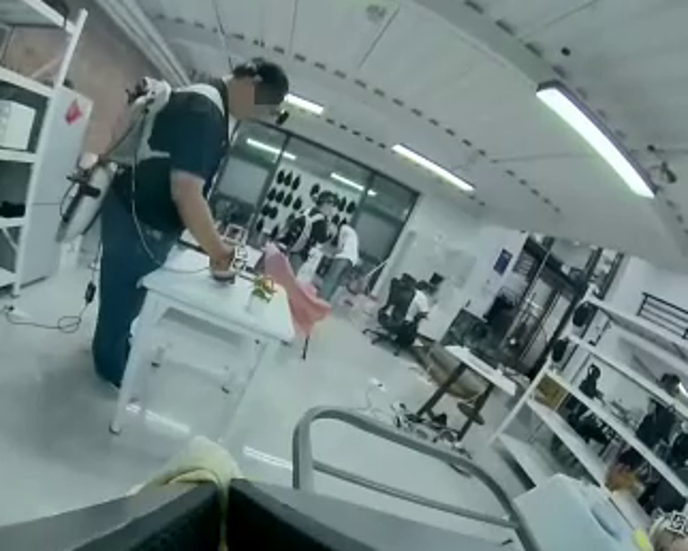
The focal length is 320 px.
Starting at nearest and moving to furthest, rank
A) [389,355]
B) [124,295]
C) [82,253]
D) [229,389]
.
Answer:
[124,295] < [229,389] < [82,253] < [389,355]

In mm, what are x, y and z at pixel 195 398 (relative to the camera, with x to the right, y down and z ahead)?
(-842, 723, 1653)

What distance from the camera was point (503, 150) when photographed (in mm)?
3595

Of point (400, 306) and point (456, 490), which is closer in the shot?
point (456, 490)

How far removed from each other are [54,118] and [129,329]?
1530 mm

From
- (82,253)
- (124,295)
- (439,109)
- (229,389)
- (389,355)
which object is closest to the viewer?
(124,295)

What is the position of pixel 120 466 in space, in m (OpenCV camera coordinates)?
(-0.865, 0.785, 0.944)

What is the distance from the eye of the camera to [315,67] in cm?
342.7

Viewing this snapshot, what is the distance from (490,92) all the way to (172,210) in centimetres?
275.7

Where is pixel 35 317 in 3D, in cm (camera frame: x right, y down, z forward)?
(-192.4, 20.9, 141.0)

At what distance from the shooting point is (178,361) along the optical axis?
190.1 cm

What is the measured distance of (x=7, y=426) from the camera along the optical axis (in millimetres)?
726

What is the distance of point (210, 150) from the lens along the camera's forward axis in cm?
105.2

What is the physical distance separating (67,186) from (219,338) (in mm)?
1896

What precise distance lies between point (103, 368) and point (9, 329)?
0.709 m

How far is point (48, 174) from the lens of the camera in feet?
5.084

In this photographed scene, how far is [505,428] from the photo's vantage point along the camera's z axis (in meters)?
3.532

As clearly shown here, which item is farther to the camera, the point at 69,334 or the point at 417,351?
the point at 417,351

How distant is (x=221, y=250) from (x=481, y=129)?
10.628 ft

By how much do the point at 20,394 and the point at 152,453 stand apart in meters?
0.715

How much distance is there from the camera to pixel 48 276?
1905 mm

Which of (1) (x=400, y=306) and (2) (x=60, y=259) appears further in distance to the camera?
(1) (x=400, y=306)

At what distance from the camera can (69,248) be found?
2.232 meters
